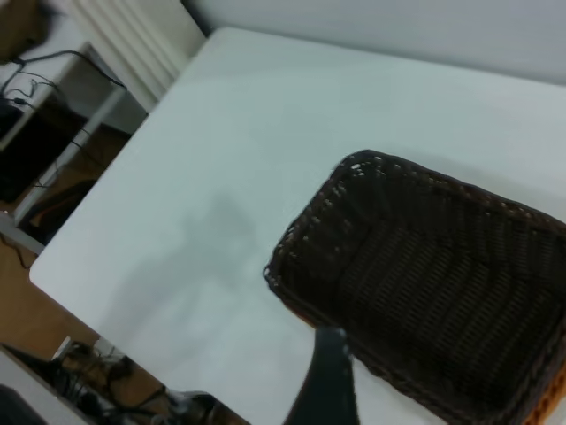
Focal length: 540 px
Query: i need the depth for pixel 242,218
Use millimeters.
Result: 811mm
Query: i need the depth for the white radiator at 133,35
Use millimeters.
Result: 1084mm
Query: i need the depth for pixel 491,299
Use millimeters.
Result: 589mm
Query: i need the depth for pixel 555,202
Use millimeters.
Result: 639mm
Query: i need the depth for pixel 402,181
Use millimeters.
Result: 614mm
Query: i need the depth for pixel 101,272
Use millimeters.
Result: 861mm
